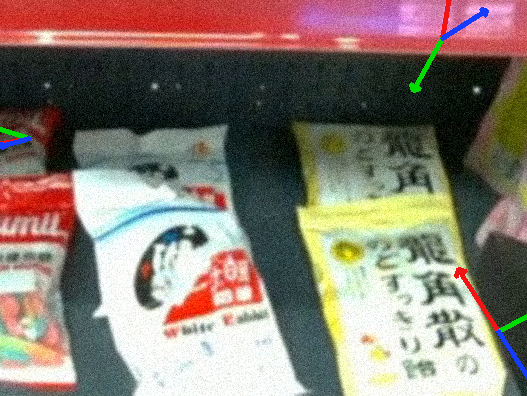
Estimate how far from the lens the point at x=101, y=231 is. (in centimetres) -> 55.0cm.
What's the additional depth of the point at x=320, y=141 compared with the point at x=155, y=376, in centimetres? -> 17.9cm.
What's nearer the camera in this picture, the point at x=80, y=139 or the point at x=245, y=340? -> The point at x=245, y=340.
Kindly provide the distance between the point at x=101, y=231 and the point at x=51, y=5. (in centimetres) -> 34.0cm.
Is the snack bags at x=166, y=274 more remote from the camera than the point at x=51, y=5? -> Yes.
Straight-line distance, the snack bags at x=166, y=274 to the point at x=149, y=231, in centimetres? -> 3.4cm.
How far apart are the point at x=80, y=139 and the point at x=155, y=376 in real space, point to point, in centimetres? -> 23.4cm.
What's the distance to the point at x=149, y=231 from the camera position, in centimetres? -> 55.5cm.
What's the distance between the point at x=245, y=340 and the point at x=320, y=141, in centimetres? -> 22.9cm.
